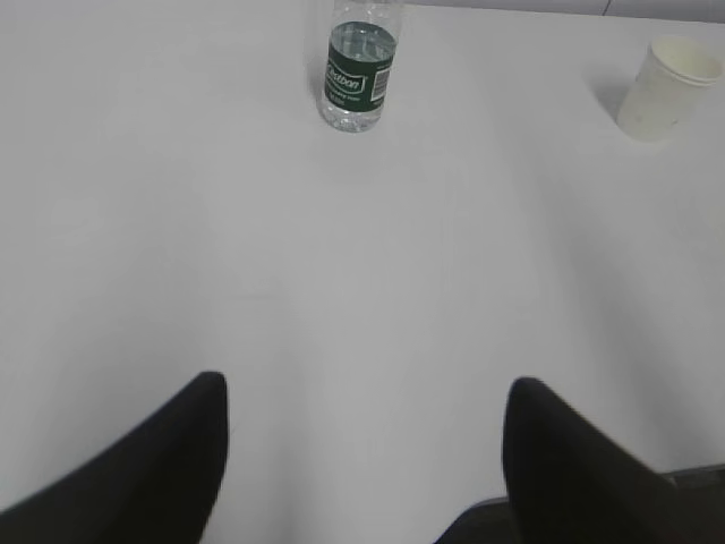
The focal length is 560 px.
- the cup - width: 6.1 cm
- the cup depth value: 50.5 cm
